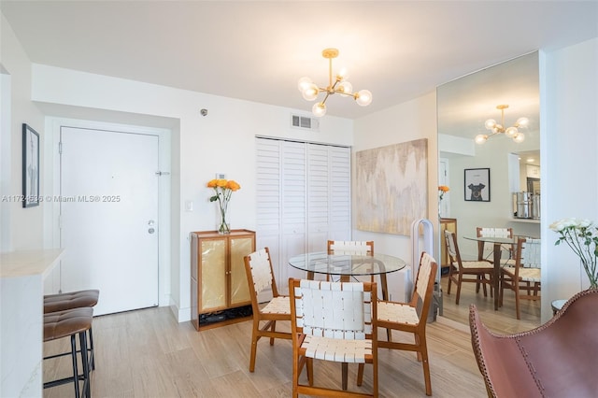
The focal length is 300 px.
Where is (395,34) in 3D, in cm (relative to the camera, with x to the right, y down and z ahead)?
(69, -118, 213)

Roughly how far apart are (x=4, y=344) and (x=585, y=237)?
344 cm

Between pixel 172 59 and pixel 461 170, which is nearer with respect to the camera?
pixel 172 59

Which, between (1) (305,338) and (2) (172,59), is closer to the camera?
(1) (305,338)

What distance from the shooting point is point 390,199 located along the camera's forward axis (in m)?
3.85

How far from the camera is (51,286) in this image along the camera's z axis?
3096 mm

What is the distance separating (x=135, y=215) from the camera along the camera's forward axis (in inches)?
137

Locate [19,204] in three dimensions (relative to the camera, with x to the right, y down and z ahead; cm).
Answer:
(-208, 4, 221)

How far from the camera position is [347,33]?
2.12 meters

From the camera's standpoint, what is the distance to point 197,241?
9.85 feet

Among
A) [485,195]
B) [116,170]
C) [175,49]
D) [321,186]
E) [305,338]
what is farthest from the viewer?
[321,186]

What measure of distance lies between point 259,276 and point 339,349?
3.03 ft

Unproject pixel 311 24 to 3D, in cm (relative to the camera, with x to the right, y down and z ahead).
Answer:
(9, -118, 202)

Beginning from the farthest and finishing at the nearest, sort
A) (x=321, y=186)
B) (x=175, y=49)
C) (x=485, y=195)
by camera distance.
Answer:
(x=321, y=186) > (x=485, y=195) > (x=175, y=49)

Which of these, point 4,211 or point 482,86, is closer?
point 4,211

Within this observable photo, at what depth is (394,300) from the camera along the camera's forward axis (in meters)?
3.31

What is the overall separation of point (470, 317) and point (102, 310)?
366 cm

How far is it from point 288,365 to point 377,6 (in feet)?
8.56

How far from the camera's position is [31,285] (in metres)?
1.39

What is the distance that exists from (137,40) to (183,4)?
0.65m

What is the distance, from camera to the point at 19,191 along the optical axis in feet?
7.27

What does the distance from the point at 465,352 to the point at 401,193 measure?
5.95 ft

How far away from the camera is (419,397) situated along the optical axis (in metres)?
1.94
